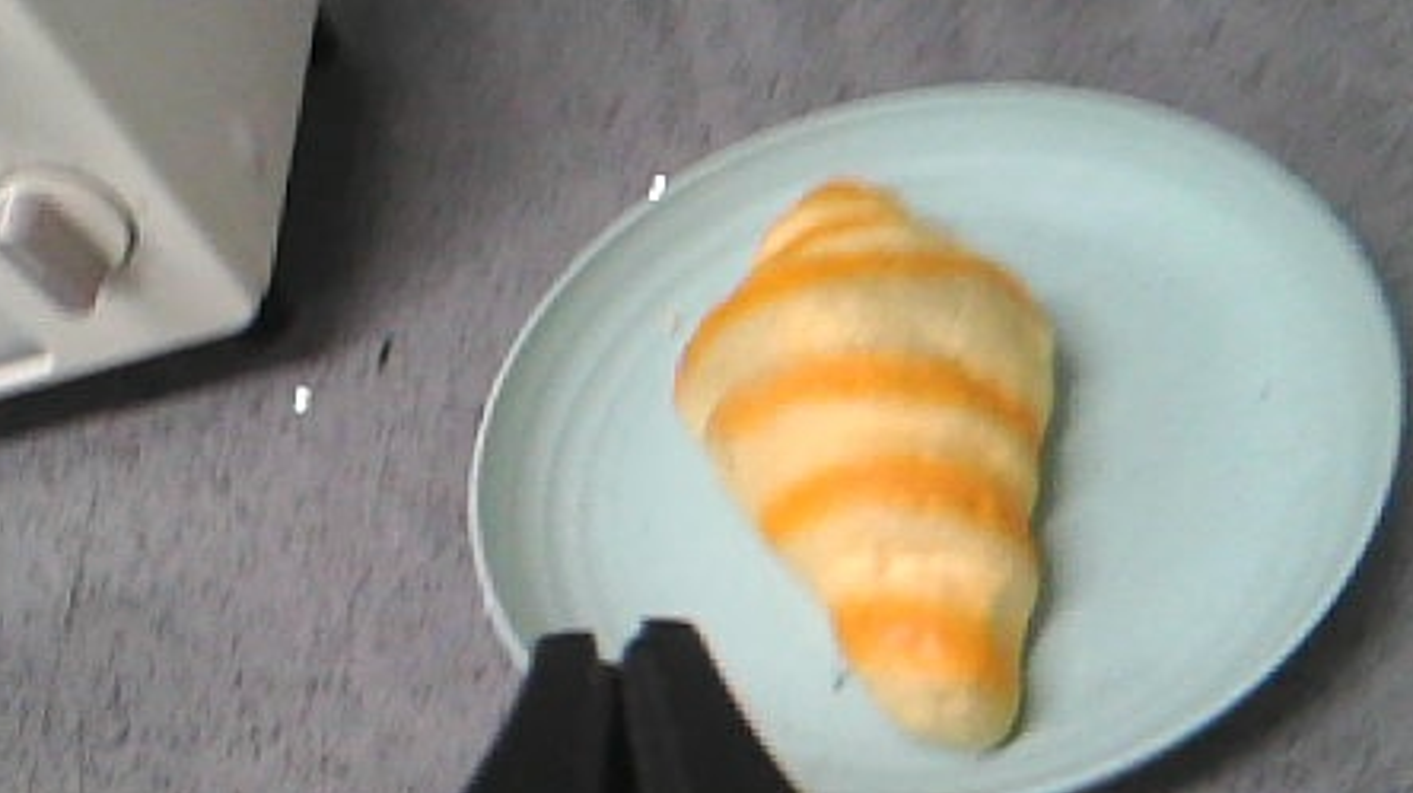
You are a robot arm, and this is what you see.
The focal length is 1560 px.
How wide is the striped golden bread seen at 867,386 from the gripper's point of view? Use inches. Approximately 2.8 inches.
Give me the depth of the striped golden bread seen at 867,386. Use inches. Maybe 12.7 inches.
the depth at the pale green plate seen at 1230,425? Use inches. Its depth is about 13.3 inches.
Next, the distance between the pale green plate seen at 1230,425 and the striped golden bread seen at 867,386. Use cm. That's roughly 8.1 centimeters.
